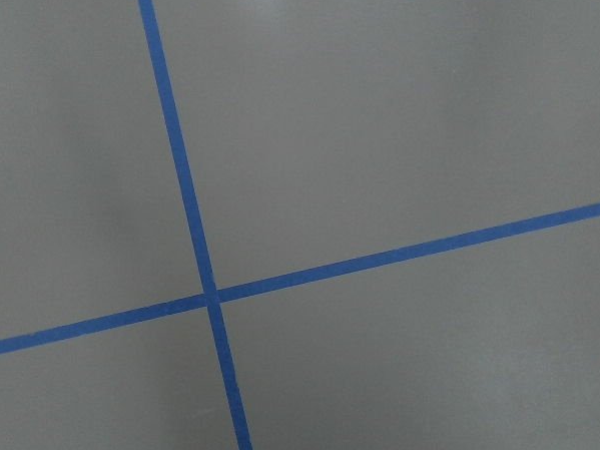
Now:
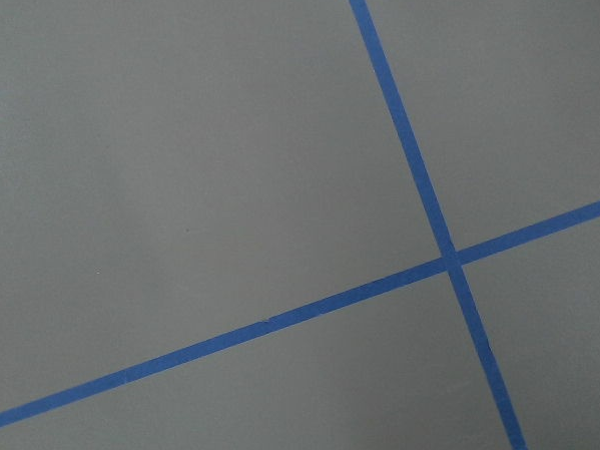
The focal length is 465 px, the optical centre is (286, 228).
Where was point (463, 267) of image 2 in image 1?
[221, 304]
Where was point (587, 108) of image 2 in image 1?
[347, 179]
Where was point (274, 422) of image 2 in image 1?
[27, 430]
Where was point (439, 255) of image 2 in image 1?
[201, 291]
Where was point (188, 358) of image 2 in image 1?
out of view
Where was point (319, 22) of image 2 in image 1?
[118, 63]
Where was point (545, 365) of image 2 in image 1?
[282, 400]
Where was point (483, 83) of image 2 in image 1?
[259, 143]
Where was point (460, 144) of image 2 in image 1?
[232, 194]
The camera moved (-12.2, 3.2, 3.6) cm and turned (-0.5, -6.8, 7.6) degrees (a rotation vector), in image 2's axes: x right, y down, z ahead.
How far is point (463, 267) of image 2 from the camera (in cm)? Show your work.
Same point in image 1: (221, 304)
Lens distortion: small
Without the rotation = (221, 304) rotated by (0.5, 6.8, -7.6) degrees = (287, 303)
Shift in x = 287 - 463 = -176 px
Pixels from centre = 287 - 286 = 1 px
Depth = (focal length * move right - pixels from centre * move ahead) / shift = (465 * (-12.2) - 1 * 3.6) / (-176) = (-5673 - 3.6) / (-176) = -5676.6 / (-176) = 32.3 cm
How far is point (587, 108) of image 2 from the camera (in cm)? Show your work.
Same point in image 1: (347, 179)
Lens distortion: small
Without the rotation = (347, 179) rotated by (0.5, 6.8, -7.6) degrees = (397, 162)
Shift in x = 397 - 587 = -190 px
Pixels from centre = 397 - 286 = 111 px
Depth = (focal length * move right - pixels from centre * move ahead) / shift = (465 * (-12.2) - 111 * 3.6) / (-190) = (-5673 - 399.6) / (-190) = -6072.6 / (-190) = 32.0 cm
